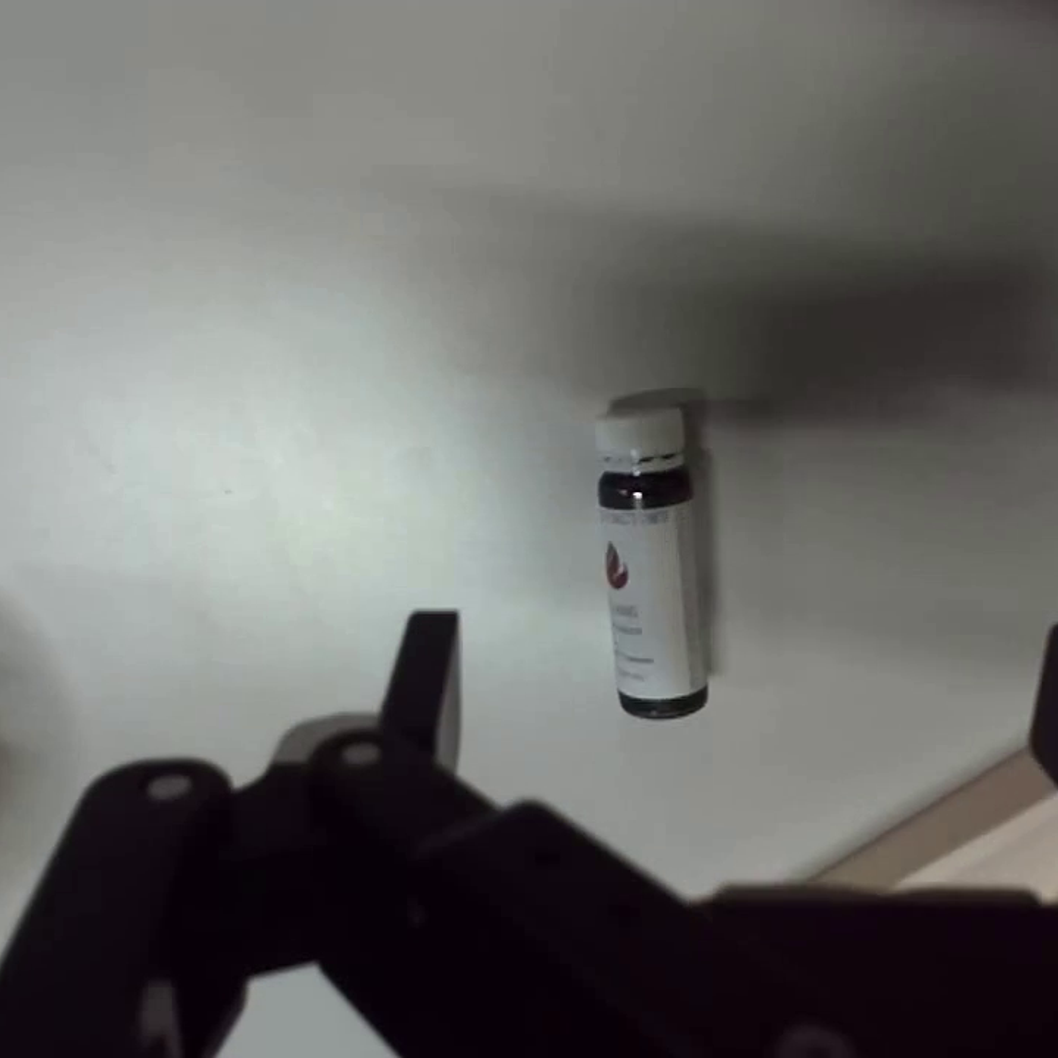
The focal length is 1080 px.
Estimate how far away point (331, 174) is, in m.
0.265
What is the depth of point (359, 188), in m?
0.266
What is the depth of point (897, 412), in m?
0.275
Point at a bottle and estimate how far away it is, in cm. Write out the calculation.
Position in the image: (648, 563)
Opposite edges: (639, 411), (661, 717)
Size in pixels = √((661 − 639)² + (717 − 411)²) = 307 px
Physical size ≈ 7.8 cm
Depth = focal length × physical size / size in pixels = 1080 × 7.8 / 307 = 27.4 cm
